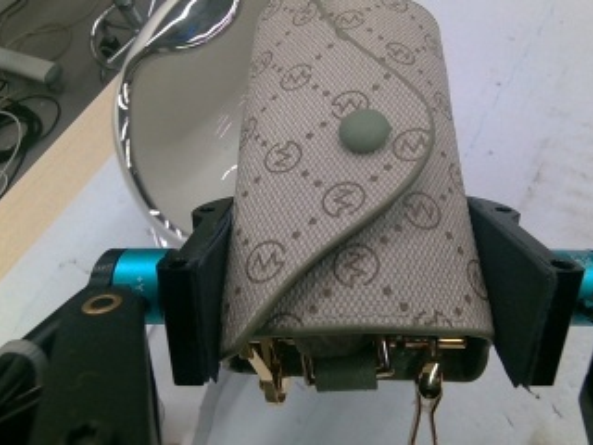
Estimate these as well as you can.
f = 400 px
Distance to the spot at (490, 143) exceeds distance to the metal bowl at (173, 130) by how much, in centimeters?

approx. 6.1 centimeters

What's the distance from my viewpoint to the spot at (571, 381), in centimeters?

approx. 17.3 centimeters

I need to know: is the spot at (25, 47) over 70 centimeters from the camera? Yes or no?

yes

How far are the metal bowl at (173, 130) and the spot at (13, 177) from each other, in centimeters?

approx. 124.3 centimeters

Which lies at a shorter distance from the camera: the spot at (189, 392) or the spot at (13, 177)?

the spot at (189, 392)

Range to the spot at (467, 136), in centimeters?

approx. 23.0 centimeters

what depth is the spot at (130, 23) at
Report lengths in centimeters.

approx. 124.2 centimeters

